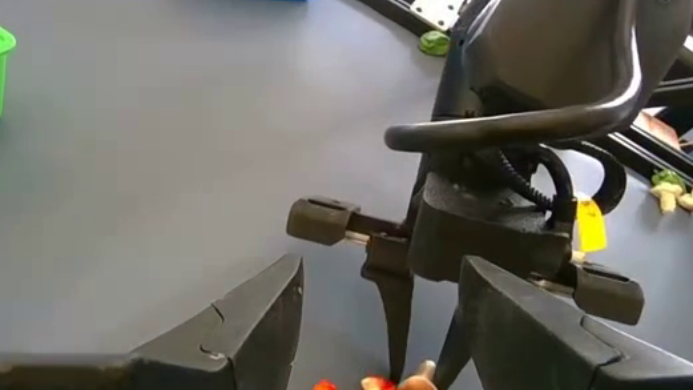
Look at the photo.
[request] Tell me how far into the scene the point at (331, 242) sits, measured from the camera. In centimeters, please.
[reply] 22.5 centimeters
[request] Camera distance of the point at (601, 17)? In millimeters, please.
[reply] 137 millimeters
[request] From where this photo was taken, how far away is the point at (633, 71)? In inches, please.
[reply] 5.3 inches
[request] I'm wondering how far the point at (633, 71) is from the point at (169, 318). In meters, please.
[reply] 0.228 meters
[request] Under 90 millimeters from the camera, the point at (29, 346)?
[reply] no
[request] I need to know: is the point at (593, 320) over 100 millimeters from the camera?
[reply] no
